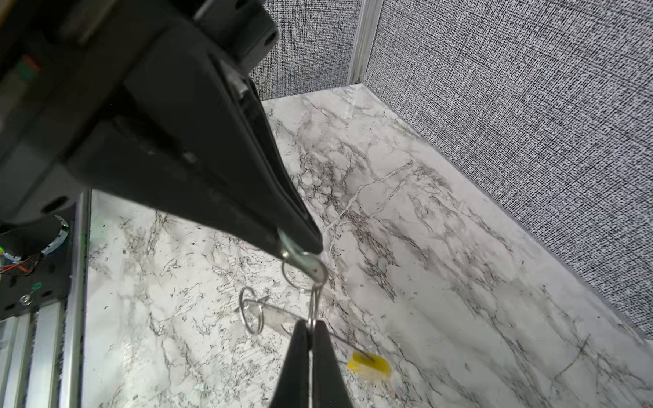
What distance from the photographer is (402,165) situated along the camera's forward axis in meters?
0.566

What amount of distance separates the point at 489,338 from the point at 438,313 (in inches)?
2.83

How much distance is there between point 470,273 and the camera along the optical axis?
1.400 ft

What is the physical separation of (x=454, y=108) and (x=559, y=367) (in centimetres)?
47.8

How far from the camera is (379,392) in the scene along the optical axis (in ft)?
1.015

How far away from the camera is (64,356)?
0.277 m

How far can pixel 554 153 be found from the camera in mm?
465

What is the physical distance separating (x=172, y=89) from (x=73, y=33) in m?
0.023

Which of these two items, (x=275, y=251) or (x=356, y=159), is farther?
(x=356, y=159)

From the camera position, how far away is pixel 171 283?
34.2 centimetres

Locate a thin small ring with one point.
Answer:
(314,307)

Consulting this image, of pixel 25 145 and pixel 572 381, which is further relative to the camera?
pixel 572 381

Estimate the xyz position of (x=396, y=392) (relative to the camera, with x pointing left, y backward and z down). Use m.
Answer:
(-0.084, -0.312, 0.213)

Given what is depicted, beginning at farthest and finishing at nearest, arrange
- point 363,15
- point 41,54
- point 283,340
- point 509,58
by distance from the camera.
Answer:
point 363,15 → point 509,58 → point 283,340 → point 41,54

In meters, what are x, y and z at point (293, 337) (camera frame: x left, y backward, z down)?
(0.011, -0.084, 0.042)

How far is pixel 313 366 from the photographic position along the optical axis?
0.072 m

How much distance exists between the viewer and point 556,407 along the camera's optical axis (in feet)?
1.089

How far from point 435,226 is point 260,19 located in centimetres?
45.6

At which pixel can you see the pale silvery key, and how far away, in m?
(307, 264), 0.096 m
